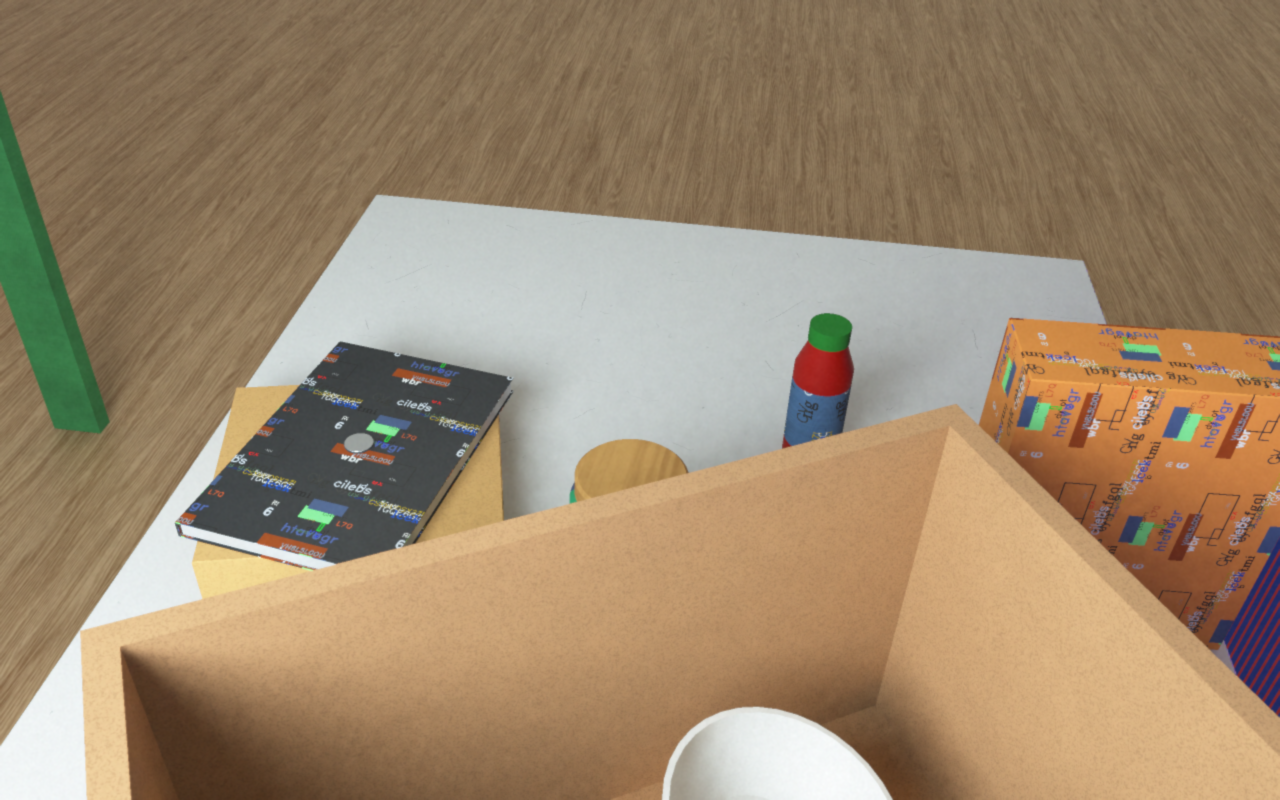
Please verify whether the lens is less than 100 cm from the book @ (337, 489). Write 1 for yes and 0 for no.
1

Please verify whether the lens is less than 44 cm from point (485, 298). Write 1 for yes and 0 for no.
0

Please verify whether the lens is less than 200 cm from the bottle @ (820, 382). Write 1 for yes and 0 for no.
1

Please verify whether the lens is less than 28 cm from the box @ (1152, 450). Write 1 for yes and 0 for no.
0

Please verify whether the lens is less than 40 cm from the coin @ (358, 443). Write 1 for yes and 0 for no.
0

